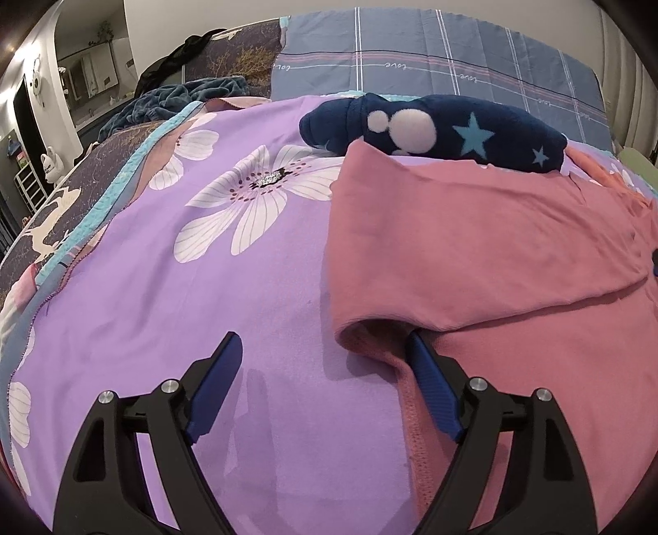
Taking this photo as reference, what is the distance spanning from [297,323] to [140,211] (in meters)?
0.301

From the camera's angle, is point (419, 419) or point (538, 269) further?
point (538, 269)

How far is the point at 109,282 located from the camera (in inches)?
7.69

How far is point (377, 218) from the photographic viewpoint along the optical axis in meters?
0.145

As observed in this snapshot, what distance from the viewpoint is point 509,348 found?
0.099 m

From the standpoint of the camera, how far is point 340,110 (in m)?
0.293

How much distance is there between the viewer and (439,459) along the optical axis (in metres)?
0.074

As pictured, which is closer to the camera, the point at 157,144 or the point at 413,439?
the point at 413,439

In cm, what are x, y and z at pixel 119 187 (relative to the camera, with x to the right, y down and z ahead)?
(-35.9, -14.0, 31.3)

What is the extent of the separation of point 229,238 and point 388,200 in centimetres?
14.0

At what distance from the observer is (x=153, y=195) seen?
11.83 inches

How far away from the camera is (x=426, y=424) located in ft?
0.281

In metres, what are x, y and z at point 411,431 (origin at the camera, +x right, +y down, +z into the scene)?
(0.035, 0.068, 0.086)

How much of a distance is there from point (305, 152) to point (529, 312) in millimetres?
341

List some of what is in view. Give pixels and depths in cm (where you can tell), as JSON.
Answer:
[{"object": "blue checked pillow", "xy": [432, 54]}, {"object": "purple flowered bedspread", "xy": [185, 296], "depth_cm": 17.9}]

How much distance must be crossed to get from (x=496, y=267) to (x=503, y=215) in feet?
0.208

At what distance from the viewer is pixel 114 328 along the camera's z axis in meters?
0.155
